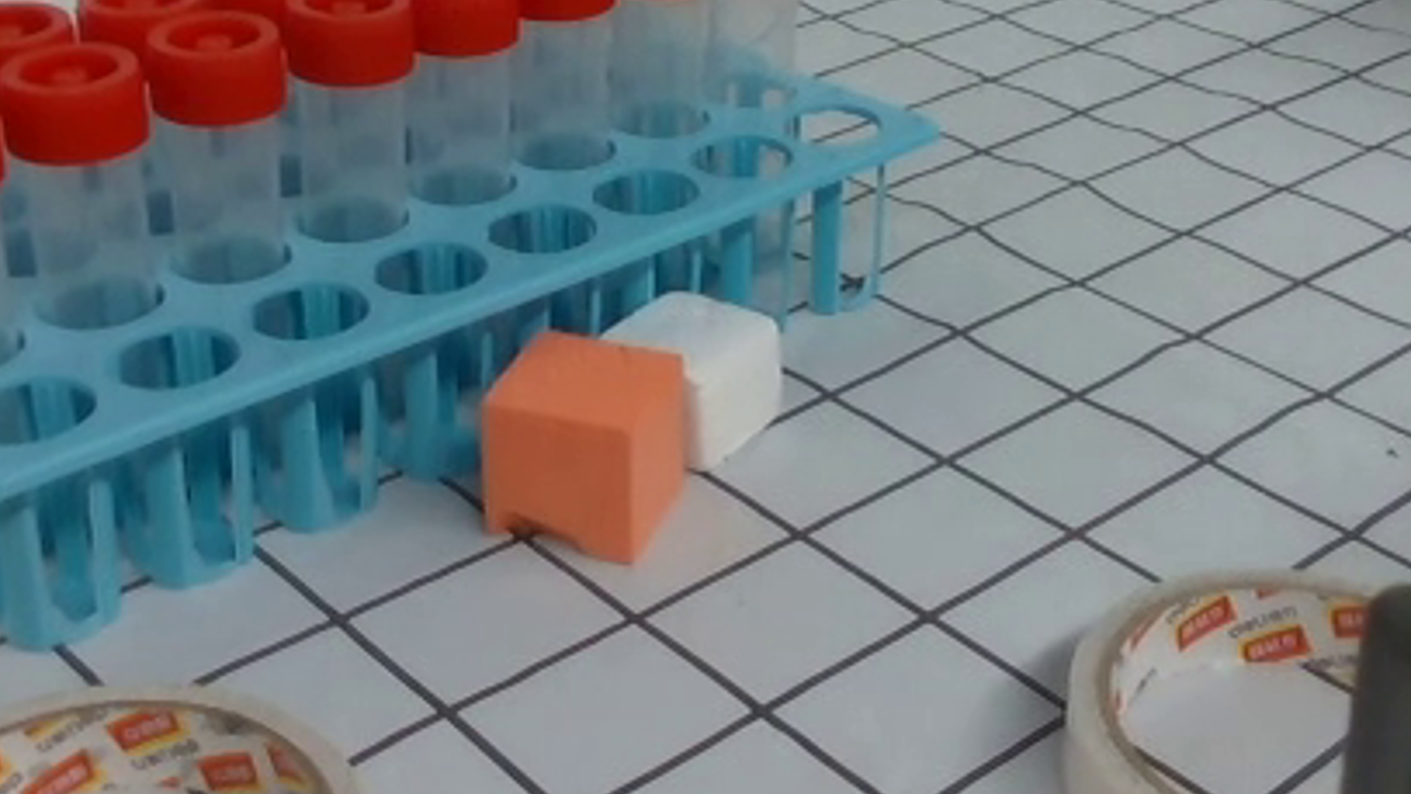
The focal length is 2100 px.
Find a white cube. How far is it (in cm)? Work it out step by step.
Location: (729, 344)
Edge pixels: (669, 295), (757, 432)
Size in the image = √((757 − 669)² + (432 − 295)²) = 163 px
Physical size ≈ 4.1 cm
Depth = focal length × physical size / size in the image = 2100 × 4.1 / 163 = 52.8 cm
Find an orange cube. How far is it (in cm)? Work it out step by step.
Location: (584, 424)
Edge pixels: (482, 427), (683, 464)
Size in the image = √((683 − 482)² + (464 − 427)²) = 204 px
Physical size ≈ 4.9 cm
Depth = focal length × physical size / size in the image = 2100 × 4.9 / 204 = 50.4 cm
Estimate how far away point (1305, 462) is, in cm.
51.8
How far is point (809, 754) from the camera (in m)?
0.421
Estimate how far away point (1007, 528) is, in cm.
49.2
